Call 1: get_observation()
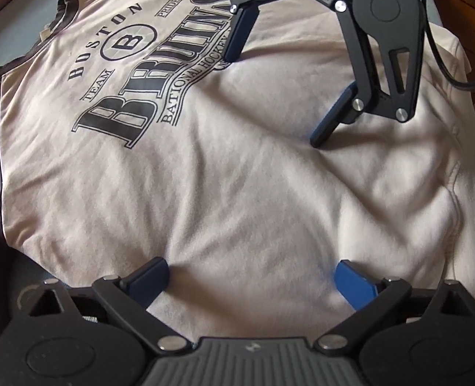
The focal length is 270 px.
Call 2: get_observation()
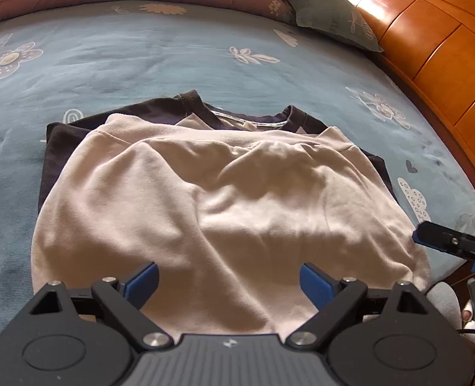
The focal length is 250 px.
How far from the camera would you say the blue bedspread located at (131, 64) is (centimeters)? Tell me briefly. About 36 centimetres from the camera.
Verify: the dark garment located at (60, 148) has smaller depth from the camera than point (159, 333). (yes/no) no
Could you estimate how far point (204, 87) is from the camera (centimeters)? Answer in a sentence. I'd estimate 37 centimetres.
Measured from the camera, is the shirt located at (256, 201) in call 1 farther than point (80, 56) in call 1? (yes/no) no
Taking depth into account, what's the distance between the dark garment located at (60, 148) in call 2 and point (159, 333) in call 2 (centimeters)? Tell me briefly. Looks like 23 centimetres.
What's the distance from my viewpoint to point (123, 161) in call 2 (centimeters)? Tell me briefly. Maybe 21 centimetres.
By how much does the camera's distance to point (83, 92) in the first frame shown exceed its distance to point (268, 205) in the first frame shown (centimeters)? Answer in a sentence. Point (83, 92) in the first frame shown sits 5 centimetres further back.
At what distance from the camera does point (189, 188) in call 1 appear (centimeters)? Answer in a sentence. Point (189, 188) in call 1 sits about 17 centimetres away.
